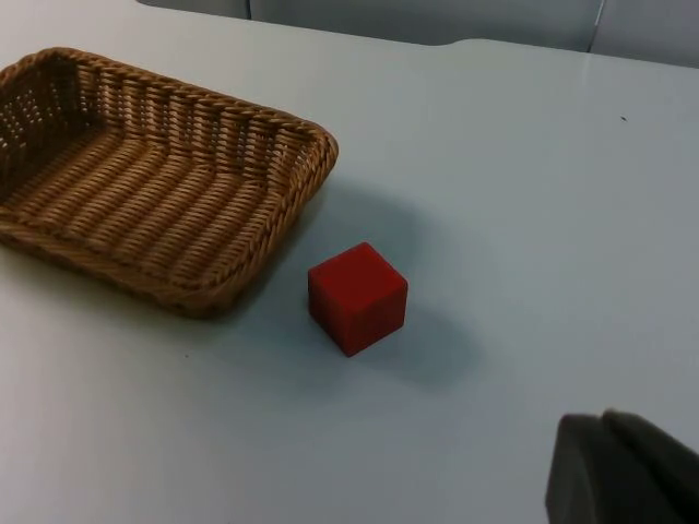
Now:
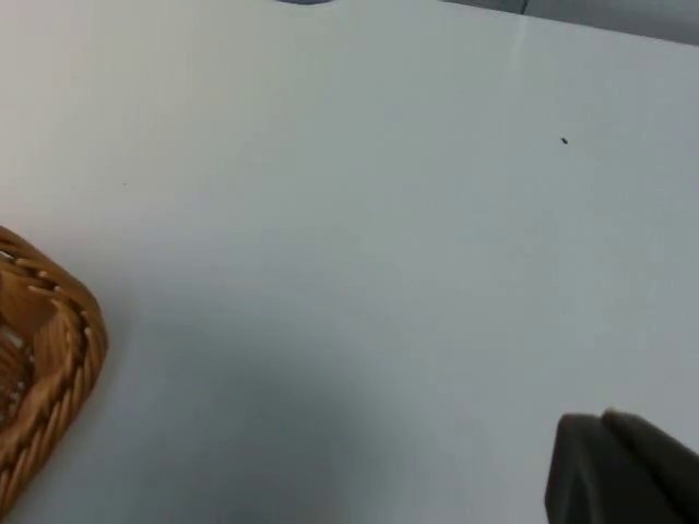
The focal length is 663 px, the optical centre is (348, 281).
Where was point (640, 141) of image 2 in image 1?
[681, 122]
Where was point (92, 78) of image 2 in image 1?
[285, 81]
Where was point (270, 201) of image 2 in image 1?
[410, 146]
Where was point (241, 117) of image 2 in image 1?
[388, 103]
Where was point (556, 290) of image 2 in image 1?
[625, 200]
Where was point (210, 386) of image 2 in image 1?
[373, 241]
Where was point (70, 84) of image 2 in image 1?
[271, 84]
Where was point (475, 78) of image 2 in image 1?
[554, 86]
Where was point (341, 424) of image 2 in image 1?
[469, 266]
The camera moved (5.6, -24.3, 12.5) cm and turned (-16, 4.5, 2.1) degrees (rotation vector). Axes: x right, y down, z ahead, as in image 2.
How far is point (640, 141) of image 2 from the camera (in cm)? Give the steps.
Same point in image 1: (681, 122)
Lens distortion: small
With the camera's turn undone = (681, 122) rotated by (16, -4.5, -2.1) degrees = (642, -96)
Disparity in y = -96 - 141 = -237 px
Pixels from centre = -96 - 281 = -377 px
Depth = (focal length * move down - pixels from centre * move ahead) / disparity = (663 * (-24.3) - (-377) * 12.5) / (-237) = (-16110.9 - (-4712.5)) / (-237) = -11398.4 / (-237) = 48.1 cm
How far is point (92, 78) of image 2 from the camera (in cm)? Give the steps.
Same point in image 1: (285, 81)
Lens distortion: small
With the camera's turn undone = (285, 81) rotated by (16, -4.5, -2.1) degrees = (207, -146)
Disparity in y = -146 - 78 = -224 px
Pixels from centre = -146 - 281 = -427 px
Depth = (focal length * move down - pixels from centre * move ahead) / disparity = (663 * (-24.3) - (-427) * 12.5) / (-224) = (-16110.9 - (-5337.5)) / (-224) = -10773.4 / (-224) = 48.1 cm
